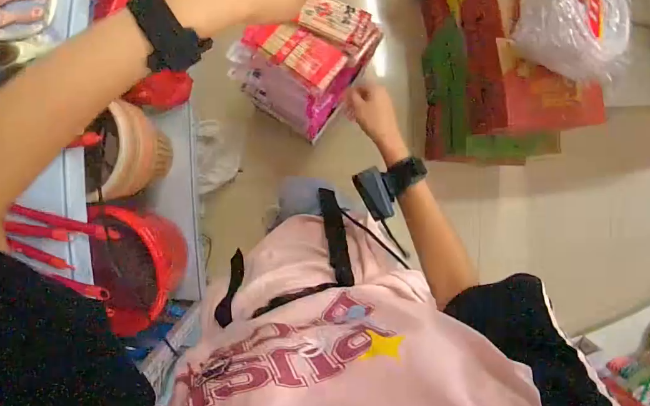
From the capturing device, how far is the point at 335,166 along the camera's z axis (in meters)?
1.27

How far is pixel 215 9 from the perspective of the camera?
0.688ft

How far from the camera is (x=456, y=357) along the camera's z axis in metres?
0.25

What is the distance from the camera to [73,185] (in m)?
0.52

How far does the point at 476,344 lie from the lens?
26.4cm

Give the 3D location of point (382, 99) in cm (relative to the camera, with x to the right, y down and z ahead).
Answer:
(8.4, -14.3, 52.3)

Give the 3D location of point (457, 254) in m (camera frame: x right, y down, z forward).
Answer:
(0.160, 0.065, 0.442)

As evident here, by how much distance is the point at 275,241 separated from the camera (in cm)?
60.2

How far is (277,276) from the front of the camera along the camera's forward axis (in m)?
0.47

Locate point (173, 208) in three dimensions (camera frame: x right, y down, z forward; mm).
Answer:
(-472, 26, 1138)

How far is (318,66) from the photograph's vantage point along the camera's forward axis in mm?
863

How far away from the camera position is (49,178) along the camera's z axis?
479 mm
